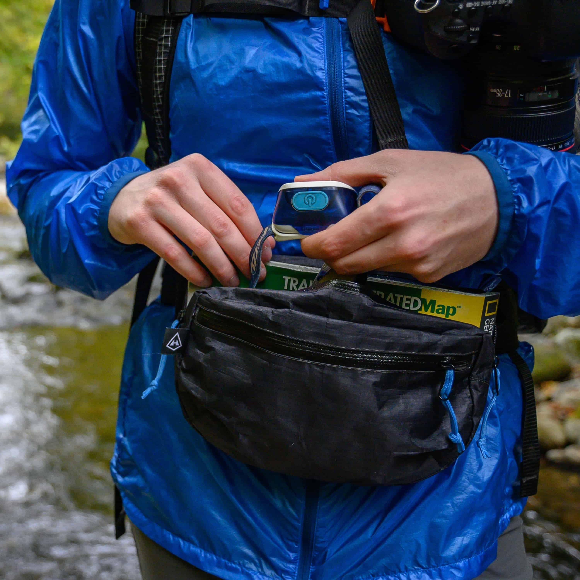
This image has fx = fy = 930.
3D dist the surface at (200, 341) to the surface at (414, 434): 6.8 inches.
the lens focus ring distance from viewpoint: 28.6 inches.
camera-nearest of the zipper on fanny pack seen at (327, 350) and the black webbing strap seen at (526, 386): The zipper on fanny pack.
the zipper on fanny pack seen at (327, 350) / the lens focus ring seen at (521, 124) distance: 9.4 inches.
the hip pack seen at (330, 381) camera range: 26.1 inches.
the surface at (200, 341) observed depth: 27.7 inches.
the hip pack seen at (330, 381) ↔ the black webbing strap seen at (526, 386) distance: 8.2 inches.
